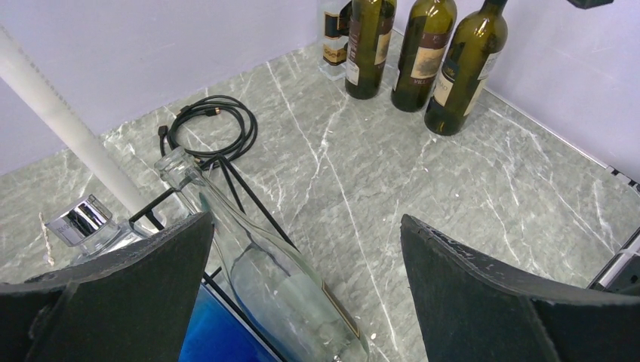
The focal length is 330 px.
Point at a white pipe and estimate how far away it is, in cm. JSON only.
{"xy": [20, 73], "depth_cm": 24.4}
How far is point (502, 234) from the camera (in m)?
0.500
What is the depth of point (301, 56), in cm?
74.7
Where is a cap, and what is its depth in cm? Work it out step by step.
Location: (83, 218)
Opposite edges: (69, 206), (90, 235)
Size in the image = sqrt((90 - 69)^2 + (235 - 206)^2) = 36 px
Real size: about 2.3 cm
Depth = focal length * real size / size in the image = 330 * 2.3 / 36 = 21.1 cm
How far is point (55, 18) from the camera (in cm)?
46.7
